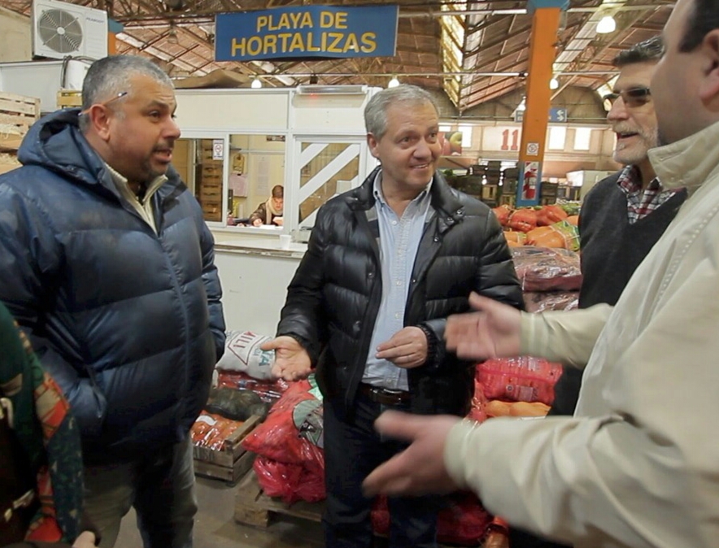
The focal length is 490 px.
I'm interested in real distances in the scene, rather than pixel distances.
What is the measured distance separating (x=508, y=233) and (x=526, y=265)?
109 centimetres

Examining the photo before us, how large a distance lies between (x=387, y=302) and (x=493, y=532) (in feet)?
3.86

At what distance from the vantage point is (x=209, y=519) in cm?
244

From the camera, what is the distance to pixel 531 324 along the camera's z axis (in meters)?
1.09

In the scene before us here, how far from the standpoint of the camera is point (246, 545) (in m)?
2.29

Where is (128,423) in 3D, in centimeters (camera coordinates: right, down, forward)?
(-65, 42, 137)

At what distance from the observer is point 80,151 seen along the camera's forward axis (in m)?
1.34

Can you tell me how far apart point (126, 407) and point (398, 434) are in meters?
0.95

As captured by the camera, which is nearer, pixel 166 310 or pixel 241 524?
pixel 166 310

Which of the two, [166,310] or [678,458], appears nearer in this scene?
[678,458]

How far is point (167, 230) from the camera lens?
152 cm

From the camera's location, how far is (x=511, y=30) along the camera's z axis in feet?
32.7

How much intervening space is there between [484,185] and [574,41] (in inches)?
274

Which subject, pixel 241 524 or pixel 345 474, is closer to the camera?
pixel 345 474

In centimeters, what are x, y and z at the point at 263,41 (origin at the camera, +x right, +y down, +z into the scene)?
(-116, -280, 584)

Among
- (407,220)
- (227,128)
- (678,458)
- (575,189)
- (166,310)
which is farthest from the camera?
(575,189)

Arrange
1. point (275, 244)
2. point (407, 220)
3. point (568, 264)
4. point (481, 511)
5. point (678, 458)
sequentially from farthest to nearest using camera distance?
point (275, 244)
point (568, 264)
point (481, 511)
point (407, 220)
point (678, 458)

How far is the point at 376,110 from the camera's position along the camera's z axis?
175cm

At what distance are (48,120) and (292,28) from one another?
15.7 ft

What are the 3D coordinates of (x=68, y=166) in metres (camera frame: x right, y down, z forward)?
(-0.78, -0.29, 1.30)

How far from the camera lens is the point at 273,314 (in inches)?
155

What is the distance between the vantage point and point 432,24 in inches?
386

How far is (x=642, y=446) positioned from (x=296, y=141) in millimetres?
4968
